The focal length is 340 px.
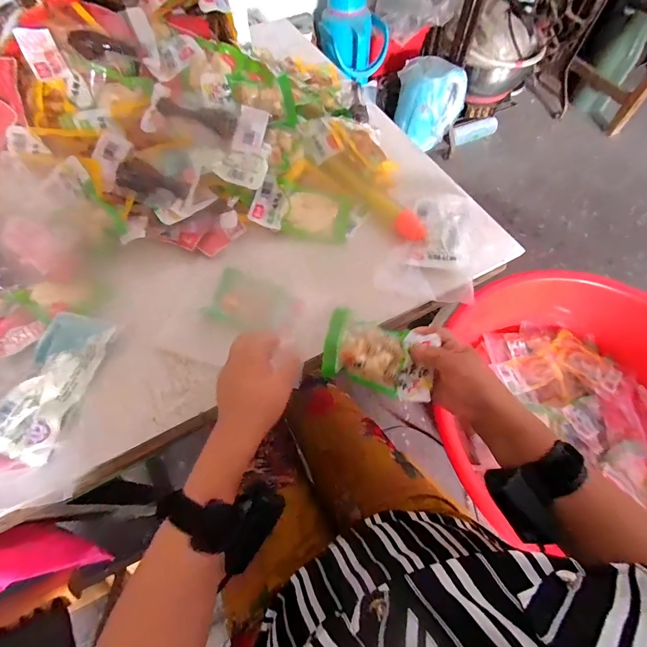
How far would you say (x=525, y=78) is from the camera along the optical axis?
1.33 metres

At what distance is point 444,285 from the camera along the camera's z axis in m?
0.44

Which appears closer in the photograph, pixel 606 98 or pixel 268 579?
pixel 268 579

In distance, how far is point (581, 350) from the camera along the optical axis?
864 millimetres

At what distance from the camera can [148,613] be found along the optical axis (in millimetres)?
245

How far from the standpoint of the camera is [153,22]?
489 mm

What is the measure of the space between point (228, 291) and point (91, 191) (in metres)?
0.23

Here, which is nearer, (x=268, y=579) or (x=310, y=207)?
(x=268, y=579)

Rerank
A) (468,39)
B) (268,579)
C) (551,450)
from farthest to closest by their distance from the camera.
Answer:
(468,39) → (268,579) → (551,450)

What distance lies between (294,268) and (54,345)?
0.30 meters

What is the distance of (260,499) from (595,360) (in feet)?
3.00

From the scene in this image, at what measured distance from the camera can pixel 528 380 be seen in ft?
2.77

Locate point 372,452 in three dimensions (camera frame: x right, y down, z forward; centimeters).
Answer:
(6.8, 17.8, 47.4)

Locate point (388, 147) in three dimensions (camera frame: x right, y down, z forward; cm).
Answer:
(11.1, -29.9, 58.7)

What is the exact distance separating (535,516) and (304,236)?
1.357 feet

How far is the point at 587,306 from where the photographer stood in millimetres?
859

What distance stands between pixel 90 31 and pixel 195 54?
134 mm

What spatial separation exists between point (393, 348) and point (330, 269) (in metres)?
0.16

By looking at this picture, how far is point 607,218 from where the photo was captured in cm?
115.4

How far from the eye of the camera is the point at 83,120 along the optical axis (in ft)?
1.59

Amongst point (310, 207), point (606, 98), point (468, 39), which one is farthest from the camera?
point (606, 98)

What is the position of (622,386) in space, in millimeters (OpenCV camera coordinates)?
(720, 152, 829)

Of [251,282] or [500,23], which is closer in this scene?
[251,282]
